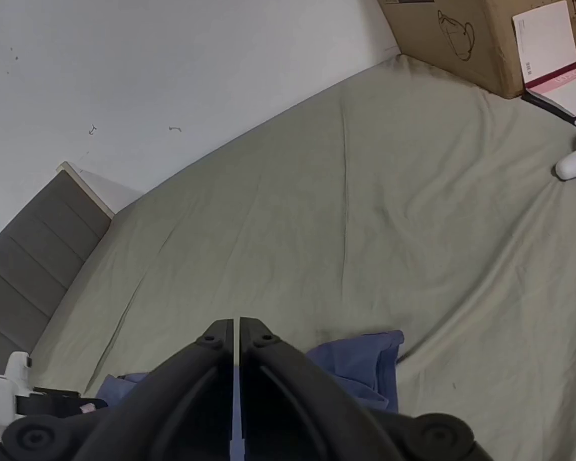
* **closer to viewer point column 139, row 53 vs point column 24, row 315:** point column 24, row 315
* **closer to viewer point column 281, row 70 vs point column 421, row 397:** point column 421, row 397
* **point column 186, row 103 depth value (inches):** 38
